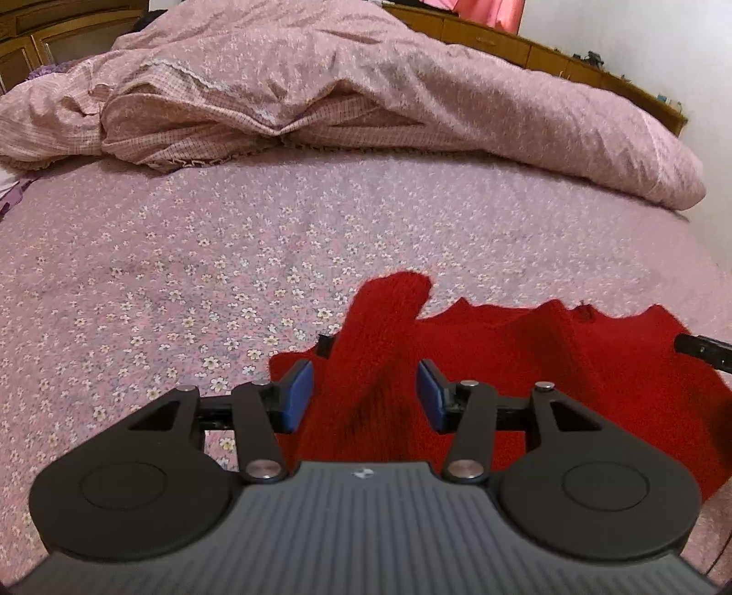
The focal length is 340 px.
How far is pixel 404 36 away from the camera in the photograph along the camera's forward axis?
74.8cm

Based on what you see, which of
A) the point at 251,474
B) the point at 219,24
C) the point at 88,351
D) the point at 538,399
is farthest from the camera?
the point at 219,24

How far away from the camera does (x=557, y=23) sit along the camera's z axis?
1718 mm

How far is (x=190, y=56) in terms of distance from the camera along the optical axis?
37.6 cm

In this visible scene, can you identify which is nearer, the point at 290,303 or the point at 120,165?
the point at 290,303

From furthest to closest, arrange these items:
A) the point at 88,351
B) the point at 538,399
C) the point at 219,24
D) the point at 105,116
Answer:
the point at 219,24
the point at 105,116
the point at 88,351
the point at 538,399

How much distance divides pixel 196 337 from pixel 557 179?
0.615m

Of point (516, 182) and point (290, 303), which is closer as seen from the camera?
point (290, 303)

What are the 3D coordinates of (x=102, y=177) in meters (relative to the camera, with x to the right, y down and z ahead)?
(-0.408, -0.170, 0.391)

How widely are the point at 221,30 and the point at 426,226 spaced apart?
92.6cm

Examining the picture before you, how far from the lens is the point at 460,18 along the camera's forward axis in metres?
1.600

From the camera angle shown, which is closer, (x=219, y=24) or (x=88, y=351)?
(x=88, y=351)

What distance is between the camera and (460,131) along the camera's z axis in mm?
475

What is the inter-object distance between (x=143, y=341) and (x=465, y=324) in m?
0.254

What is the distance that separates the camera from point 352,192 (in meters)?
0.409

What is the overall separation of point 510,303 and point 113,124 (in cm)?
59.4

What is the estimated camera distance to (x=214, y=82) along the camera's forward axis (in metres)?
0.393

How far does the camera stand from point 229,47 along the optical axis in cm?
40.5

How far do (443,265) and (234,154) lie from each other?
0.335 meters

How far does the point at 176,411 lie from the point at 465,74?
54.0cm

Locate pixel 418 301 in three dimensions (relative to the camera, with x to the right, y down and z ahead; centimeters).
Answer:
(2.7, 0.7, 18.1)

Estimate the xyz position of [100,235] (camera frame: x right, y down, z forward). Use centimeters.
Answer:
(-30.7, -6.1, 30.3)

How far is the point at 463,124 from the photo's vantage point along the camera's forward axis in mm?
475
